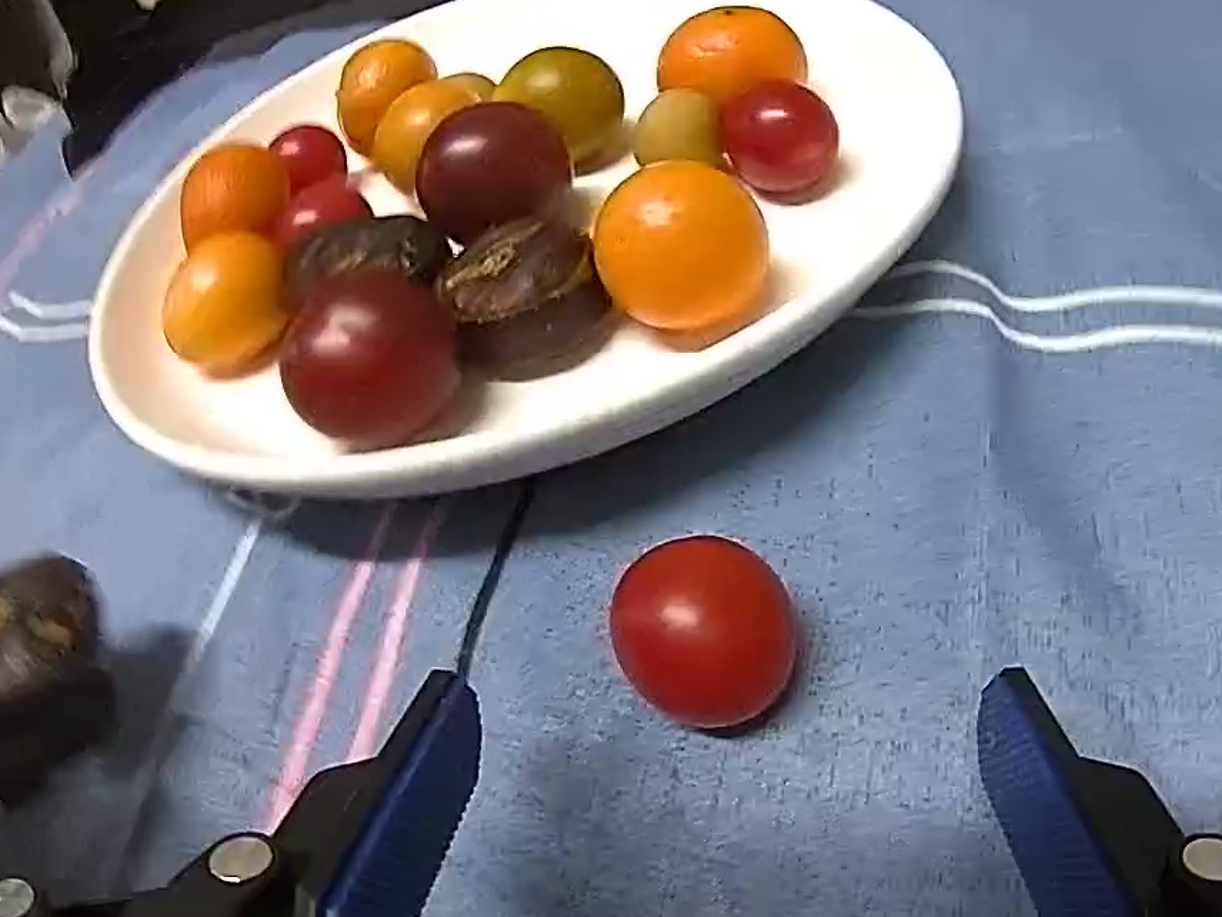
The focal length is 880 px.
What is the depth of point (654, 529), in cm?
17.2
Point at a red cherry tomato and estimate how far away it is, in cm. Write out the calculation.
Position in the image: (698, 616)
Opposite edges: (703, 537), (703, 727)
Size in the image = 727 - 537 = 190 px
Actual size ≈ 3.0 cm
Depth = focal length · actual size / size in the image = 880 · 3.0 / 190 = 13.9 cm
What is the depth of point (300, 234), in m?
0.218
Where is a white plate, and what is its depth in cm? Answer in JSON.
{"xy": [888, 87], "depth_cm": 23.6}
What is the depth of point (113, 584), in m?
0.184
